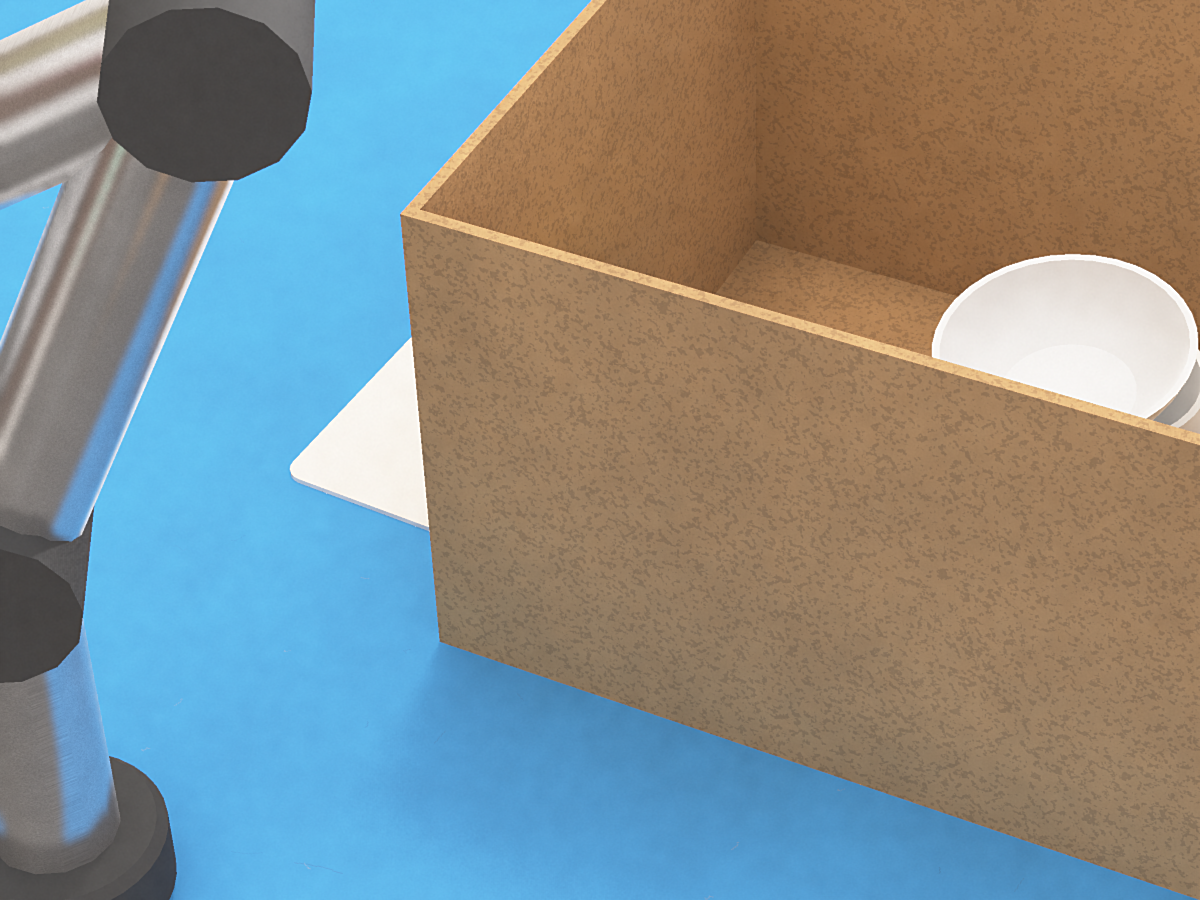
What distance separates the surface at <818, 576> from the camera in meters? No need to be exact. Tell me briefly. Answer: 1.3 m from the camera.
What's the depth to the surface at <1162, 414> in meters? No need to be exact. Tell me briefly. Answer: 1.4 m, roughly.
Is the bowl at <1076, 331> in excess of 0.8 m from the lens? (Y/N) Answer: Y
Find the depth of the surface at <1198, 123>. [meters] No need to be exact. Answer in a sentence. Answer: I'd say 1.4 m.
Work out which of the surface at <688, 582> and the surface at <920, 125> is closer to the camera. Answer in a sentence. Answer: The surface at <688, 582> is the nearer one.
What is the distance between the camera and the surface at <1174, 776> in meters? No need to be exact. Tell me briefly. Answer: Close to 1.3 m.
